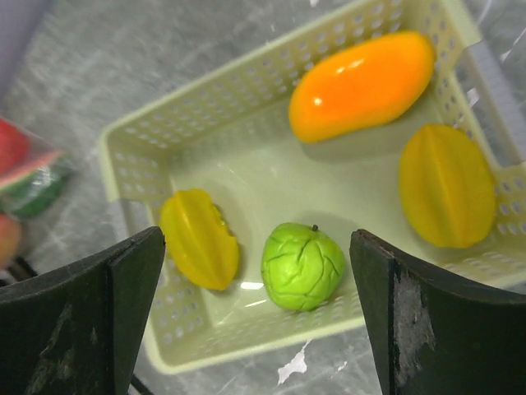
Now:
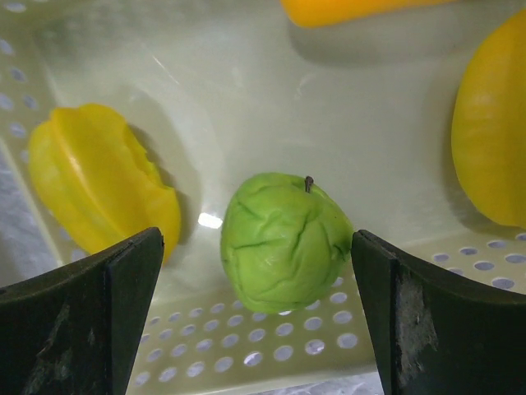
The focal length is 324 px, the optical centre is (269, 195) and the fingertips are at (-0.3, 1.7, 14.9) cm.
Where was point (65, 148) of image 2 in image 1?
[181, 209]
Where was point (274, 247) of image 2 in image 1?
[288, 256]
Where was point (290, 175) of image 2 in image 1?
[304, 225]
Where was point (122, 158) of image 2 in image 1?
[207, 217]
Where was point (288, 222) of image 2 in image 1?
[296, 242]
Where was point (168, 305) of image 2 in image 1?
[226, 327]
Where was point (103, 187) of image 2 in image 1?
[197, 229]
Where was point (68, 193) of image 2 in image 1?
[178, 235]
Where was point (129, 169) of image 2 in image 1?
[210, 222]
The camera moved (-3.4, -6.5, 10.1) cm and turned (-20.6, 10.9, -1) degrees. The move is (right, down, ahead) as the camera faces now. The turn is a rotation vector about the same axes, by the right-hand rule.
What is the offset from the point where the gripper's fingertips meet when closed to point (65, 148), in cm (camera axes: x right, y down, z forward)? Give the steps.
In image 1: (181, 209)
Lens distortion: small
Without the rotation = (181, 209) rotated by (20.6, -10.9, 1) degrees = (103, 83)
Shift in y = 83 - 148 = -65 px
Pixels from centre = 83 - 195 = -112 px
Depth = (focal length * move down - pixels from centre * move ahead) / shift = (324 * (-6.5) - (-112) * 10.1) / (-65) = (-2106 - (-1131.2)) / (-65) = -974.8 / (-65) = 15.0 cm
Right of the camera = (x - centre x) * depth / focal length = (65 - 269) * 15.0 / 324 = -9.4 cm
Down from the camera = (y - centre y) * depth / focal length = (148 - 195) * 15.0 / 324 = -2.2 cm
From the fingertips = (right, down, depth) - fingertips = (-9.4, -2.2, 15.0) - (-0.3, 1.7, 14.9) = (-9.1, -3.9, 0.1) cm
Would closing now pinch that exact spot? no
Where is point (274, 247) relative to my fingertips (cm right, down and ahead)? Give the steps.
In image 1: (288, 256)
Lens distortion: small
Without the rotation = (288, 256) rotated by (20.6, -10.9, 1) degrees = (225, 138)
Shift in y = 138 - 247 = -109 px
Pixels from centre = 138 - 195 = -57 px
Depth = (focal length * move down - pixels from centre * move ahead) / shift = (324 * (-6.5) - (-57) * 10.1) / (-109) = (-2106 - (-575.7)) / (-109) = -1530.3 / (-109) = 14.0 cm
Right of the camera = (x - centre x) * depth / focal length = (274 - 269) * 14.0 / 324 = 0.2 cm
Down from the camera = (y - centre y) * depth / focal length = (247 - 195) * 14.0 / 324 = 2.2 cm
From the fingertips = (right, down, depth) - fingertips = (0.2, 2.2, 14.0) - (-0.3, 1.7, 14.9) = (0.5, 0.5, -0.9) cm
Would closing now pinch that exact spot? yes
